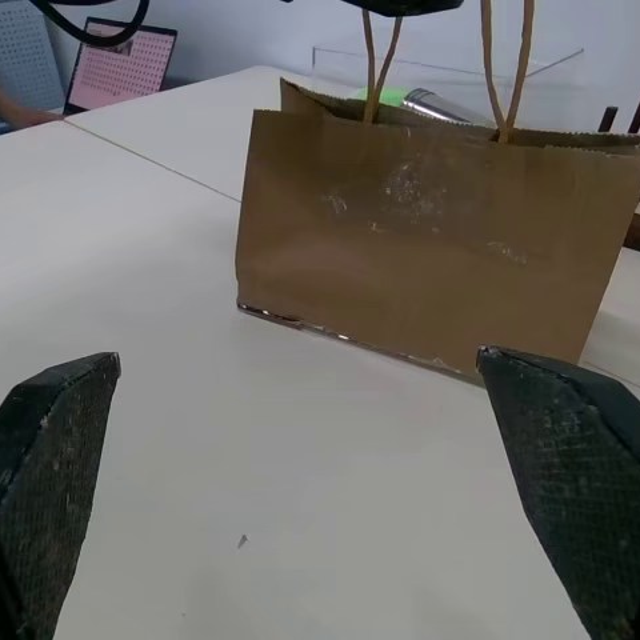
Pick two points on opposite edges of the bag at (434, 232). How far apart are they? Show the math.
Physical size ≈ 19.5 cm
Edges: (244, 194), (612, 268)
Size in the image = sqrt((612 - 244)^2 + (268 - 194)^2) = 375 px
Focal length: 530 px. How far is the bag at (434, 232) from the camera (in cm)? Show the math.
Distance from the camera = focal length * physical size / size in the image = 530 * 19.5 / 375 = 27.6 cm
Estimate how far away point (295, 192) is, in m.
0.304
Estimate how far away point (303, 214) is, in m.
0.307
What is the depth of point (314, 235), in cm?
30.9
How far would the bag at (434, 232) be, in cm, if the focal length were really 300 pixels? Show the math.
Distance from the camera = focal length * physical size / size in the image = 300 * 19.5 / 375 = 15.6 cm
